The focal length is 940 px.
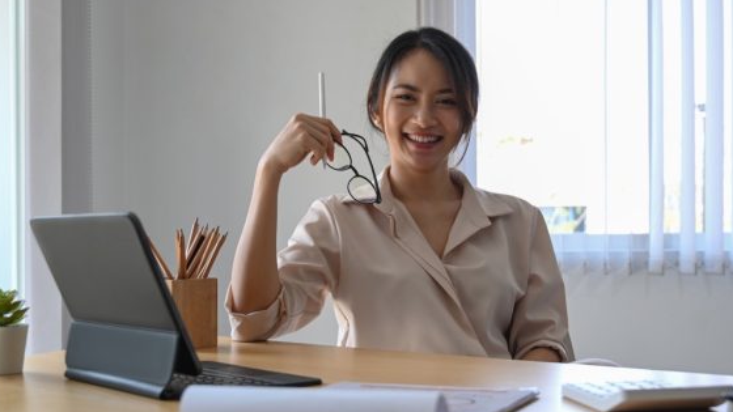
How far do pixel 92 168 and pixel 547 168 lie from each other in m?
1.41

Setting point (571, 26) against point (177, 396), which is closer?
point (177, 396)

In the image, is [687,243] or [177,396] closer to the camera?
[177,396]

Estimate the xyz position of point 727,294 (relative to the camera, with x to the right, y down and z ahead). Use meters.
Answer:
(1.11, 0.27, 2.85)

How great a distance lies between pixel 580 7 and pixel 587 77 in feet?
0.74

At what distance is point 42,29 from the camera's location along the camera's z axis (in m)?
2.60

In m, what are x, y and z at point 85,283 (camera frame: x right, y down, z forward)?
(-0.36, 0.10, 1.21)

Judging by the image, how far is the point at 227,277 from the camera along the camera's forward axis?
3105 millimetres

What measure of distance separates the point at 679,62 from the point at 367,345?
164cm

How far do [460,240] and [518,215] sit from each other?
167 millimetres

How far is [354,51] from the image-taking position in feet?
9.98

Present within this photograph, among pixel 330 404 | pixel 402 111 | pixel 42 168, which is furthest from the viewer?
pixel 42 168

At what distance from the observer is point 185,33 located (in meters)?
3.13

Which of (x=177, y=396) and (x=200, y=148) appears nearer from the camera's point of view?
(x=177, y=396)

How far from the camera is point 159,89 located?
3.13 metres

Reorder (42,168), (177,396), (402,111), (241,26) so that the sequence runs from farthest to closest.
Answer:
(241,26), (42,168), (402,111), (177,396)

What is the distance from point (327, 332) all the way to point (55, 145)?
3.37 feet

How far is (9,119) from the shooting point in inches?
101

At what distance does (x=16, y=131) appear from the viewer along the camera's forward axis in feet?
8.41

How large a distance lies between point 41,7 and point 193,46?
2.02 ft

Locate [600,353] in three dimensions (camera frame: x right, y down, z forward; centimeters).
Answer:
(73, 46, 289)

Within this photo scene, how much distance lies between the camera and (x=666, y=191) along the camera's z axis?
287 cm

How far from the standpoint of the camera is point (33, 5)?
8.43 feet
